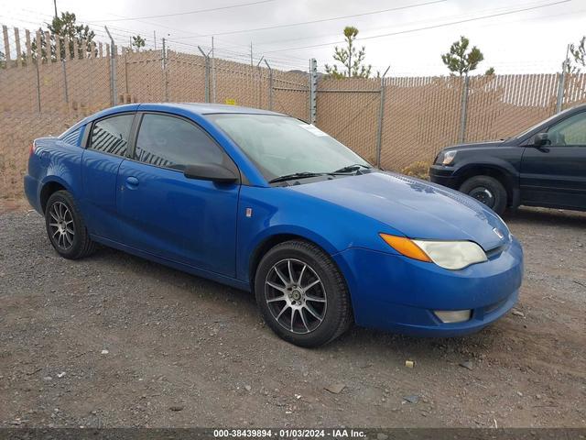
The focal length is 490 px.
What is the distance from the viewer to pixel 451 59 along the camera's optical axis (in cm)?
2478

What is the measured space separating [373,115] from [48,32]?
868 cm

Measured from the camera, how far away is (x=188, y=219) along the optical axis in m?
3.67

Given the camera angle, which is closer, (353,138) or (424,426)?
(424,426)

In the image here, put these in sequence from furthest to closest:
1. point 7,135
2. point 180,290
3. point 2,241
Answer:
point 7,135
point 2,241
point 180,290

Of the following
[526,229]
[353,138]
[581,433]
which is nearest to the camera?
[581,433]

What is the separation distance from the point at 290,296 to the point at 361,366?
24.3 inches

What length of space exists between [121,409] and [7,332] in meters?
1.33

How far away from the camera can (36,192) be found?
197 inches

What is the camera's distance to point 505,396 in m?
2.75

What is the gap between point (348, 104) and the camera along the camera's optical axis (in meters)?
15.0

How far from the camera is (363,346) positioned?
10.7 ft

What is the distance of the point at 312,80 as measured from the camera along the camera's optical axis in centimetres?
1537

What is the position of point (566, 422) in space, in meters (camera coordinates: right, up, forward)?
(1.41, -1.04, 2.53)

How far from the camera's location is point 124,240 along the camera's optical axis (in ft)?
13.9

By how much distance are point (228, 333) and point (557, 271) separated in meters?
3.45

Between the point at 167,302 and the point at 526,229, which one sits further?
the point at 526,229

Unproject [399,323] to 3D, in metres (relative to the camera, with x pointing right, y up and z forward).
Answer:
(0.63, -0.61, 2.91)

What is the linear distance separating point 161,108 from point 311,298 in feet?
7.07

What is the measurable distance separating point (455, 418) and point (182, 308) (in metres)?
2.12

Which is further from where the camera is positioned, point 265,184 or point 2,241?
point 2,241

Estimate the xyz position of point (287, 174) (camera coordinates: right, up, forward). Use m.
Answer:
(-0.04, 0.33, 3.55)

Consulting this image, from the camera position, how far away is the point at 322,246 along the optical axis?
9.89ft
